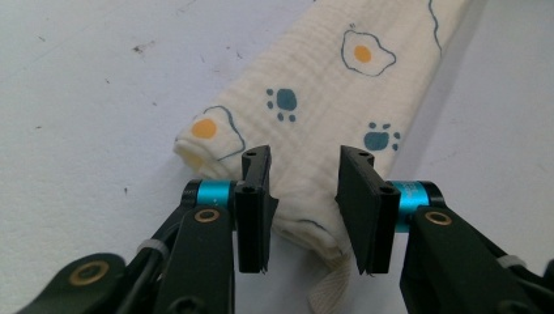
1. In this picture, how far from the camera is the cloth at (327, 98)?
0.13 m
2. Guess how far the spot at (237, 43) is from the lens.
0.17 m
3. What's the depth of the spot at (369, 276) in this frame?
0.11 m
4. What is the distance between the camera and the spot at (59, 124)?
0.14 m
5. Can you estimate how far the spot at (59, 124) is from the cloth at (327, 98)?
0.13 m
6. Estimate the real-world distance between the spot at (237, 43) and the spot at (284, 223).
0.12 m
